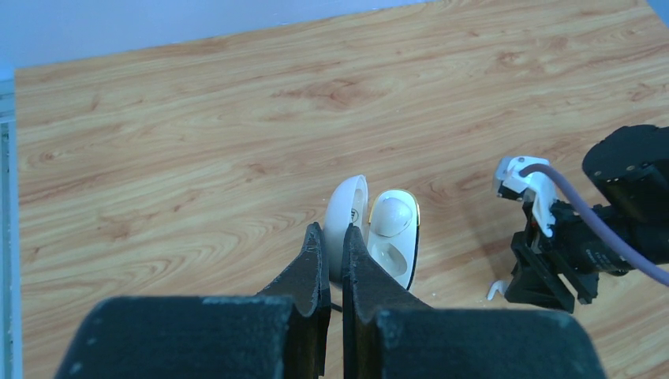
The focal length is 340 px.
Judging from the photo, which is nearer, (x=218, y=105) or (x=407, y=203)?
(x=407, y=203)

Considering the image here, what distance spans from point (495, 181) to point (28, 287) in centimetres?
52.6

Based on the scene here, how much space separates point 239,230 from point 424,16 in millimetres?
478

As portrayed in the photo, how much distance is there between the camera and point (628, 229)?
0.948 feet

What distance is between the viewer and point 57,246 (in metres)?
0.40

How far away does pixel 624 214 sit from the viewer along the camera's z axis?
0.899 ft

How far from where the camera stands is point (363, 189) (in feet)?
0.51

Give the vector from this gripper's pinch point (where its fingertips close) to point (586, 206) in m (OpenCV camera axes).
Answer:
(0.217, -0.005, 0.147)

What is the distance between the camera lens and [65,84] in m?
0.48

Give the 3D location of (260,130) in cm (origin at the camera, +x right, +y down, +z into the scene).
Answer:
(-11.3, -8.8, 48.4)

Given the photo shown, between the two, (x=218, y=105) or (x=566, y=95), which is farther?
(x=566, y=95)

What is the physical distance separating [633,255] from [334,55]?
45.5cm

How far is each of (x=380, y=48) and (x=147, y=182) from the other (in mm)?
405

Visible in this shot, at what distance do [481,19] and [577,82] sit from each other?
199 mm

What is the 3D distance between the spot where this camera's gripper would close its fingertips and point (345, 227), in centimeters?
1.3

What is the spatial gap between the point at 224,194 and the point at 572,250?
0.40 meters

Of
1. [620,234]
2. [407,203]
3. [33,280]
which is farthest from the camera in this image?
[33,280]

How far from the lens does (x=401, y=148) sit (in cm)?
49.7

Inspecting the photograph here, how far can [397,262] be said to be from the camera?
5.73 inches

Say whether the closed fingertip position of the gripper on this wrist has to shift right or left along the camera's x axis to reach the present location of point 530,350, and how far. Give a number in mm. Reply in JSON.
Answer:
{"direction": "right", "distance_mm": 19}

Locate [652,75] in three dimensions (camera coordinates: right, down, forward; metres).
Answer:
(0.557, -0.209, 0.603)

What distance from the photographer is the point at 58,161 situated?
438mm

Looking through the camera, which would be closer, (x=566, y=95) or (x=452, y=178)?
(x=452, y=178)

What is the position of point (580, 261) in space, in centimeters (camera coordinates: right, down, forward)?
(22.7, 6.5, 32.0)

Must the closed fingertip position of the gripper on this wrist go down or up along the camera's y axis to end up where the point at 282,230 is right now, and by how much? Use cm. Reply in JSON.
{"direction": "down", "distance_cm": 3.0}

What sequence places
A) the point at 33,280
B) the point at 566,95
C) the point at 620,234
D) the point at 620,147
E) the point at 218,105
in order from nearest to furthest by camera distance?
the point at 620,147 → the point at 620,234 → the point at 33,280 → the point at 218,105 → the point at 566,95

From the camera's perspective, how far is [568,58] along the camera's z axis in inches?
23.49
